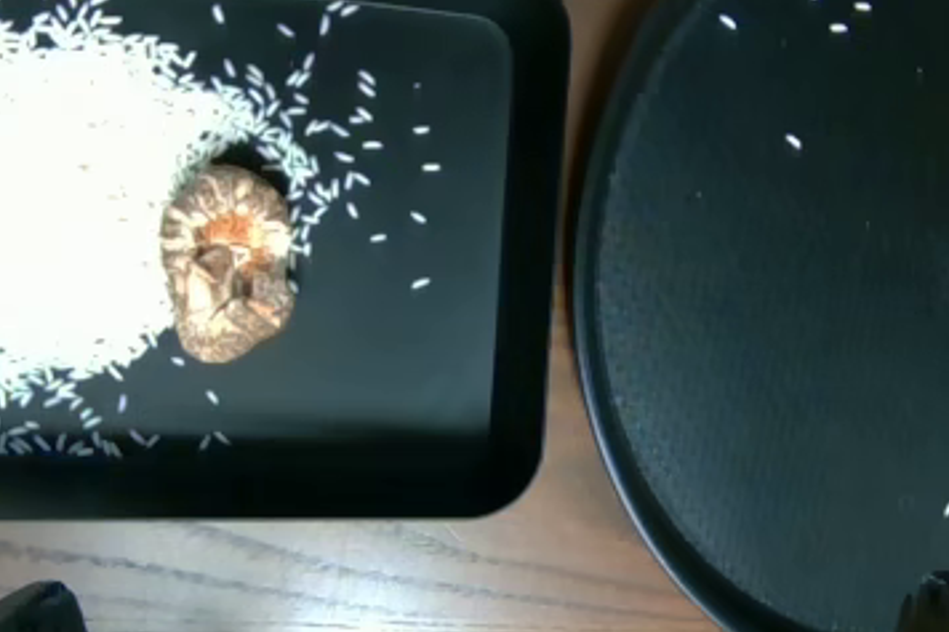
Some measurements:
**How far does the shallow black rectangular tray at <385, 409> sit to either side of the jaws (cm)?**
Something like 4 cm left.

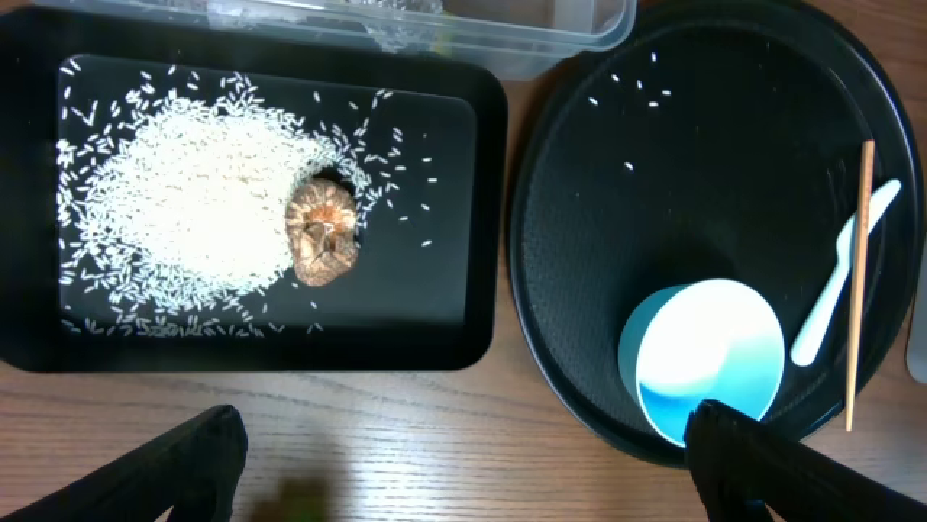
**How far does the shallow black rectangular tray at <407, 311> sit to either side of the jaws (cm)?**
Something like 4 cm left.

